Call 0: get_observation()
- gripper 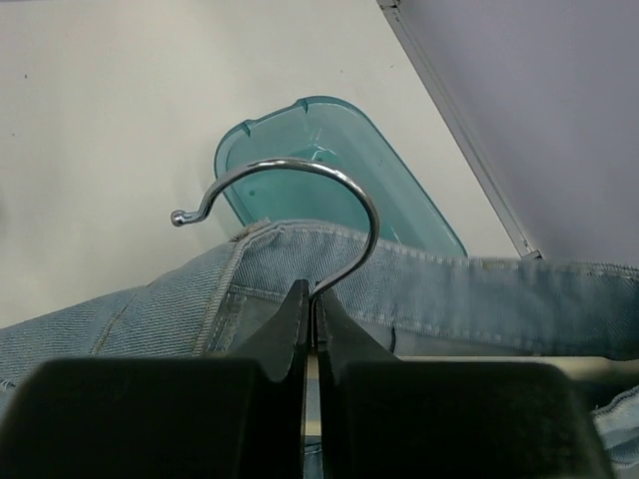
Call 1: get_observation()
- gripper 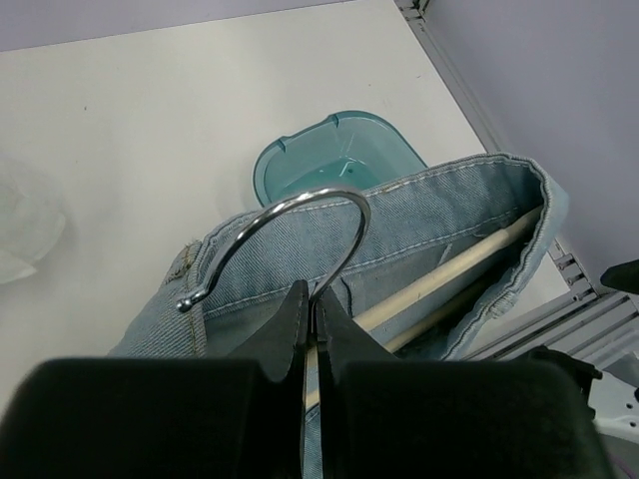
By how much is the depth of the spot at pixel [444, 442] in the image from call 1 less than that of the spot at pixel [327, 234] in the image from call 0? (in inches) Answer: 6.2 inches.
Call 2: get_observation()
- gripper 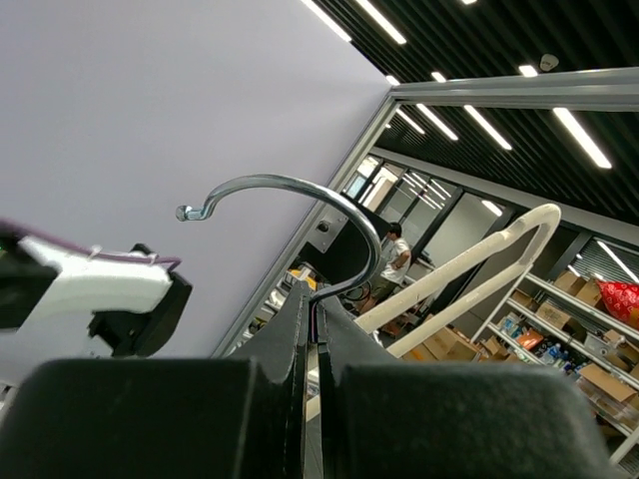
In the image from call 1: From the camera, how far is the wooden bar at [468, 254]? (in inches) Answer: 7.0 inches.
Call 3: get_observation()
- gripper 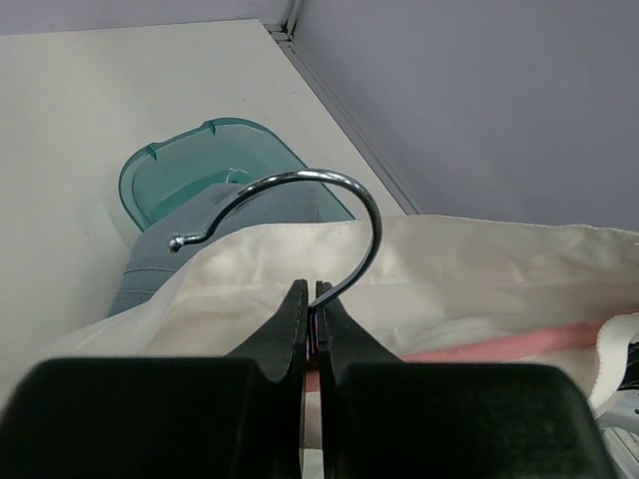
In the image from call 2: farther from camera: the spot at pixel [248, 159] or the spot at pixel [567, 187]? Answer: The spot at pixel [567, 187].
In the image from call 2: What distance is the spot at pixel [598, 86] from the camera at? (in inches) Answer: 19.9 inches.
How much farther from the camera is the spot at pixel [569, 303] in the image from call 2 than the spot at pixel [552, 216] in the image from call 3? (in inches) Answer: 134.7 inches.
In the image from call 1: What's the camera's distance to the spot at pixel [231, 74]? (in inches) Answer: 26.9 inches.
